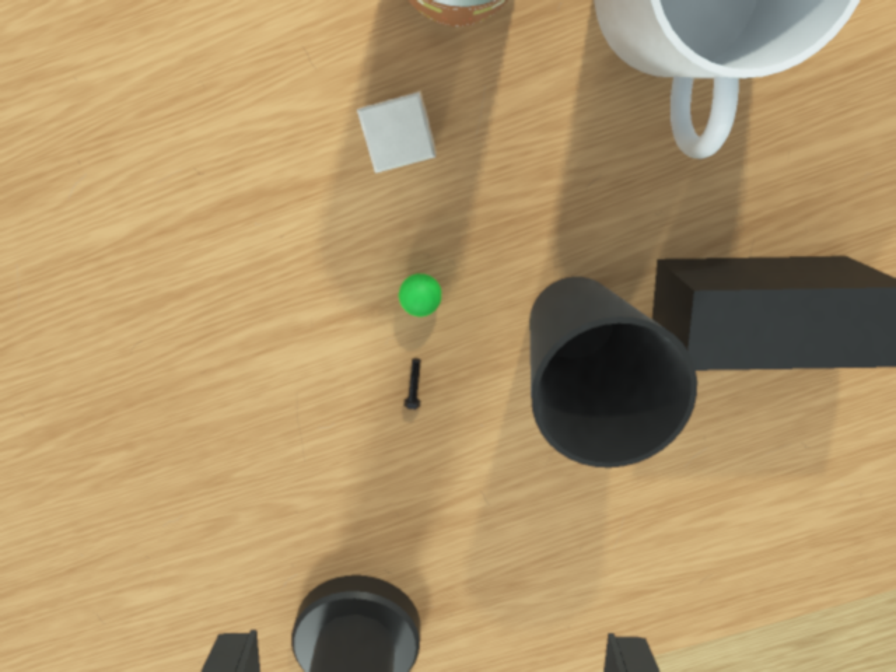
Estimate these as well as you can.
how far left or right do the fingers have to go to be in line with the ball
Give it in centimetres. Round it.
1 to the left

Does reaching the spot at pixel (252, 578) mean moving the hand left or right?
left

Please report the left/right offset of the mug at (718, 41) from the gripper. Give it in centimetres. Round it.
15 to the right

How far to go forward till I'm level with the block at (779, 312) (centimetres)? Round it. Number only.
22

Sideways, where's the block at (398, 132) compared to the fingertips (centimetres)? Round it.
2 to the left

How far forward must the end effector still travel before its fingertips draw level with the bolt (centimetres)? Round it. Number only.
29

How far does the hand have to reach forward to get level with the ball (centimetres)? Round it. Number only.
27

I need the approach-axis distance from the fingertips to the cup at (605, 375). Give it in centimetres. Round it. Number only.
26

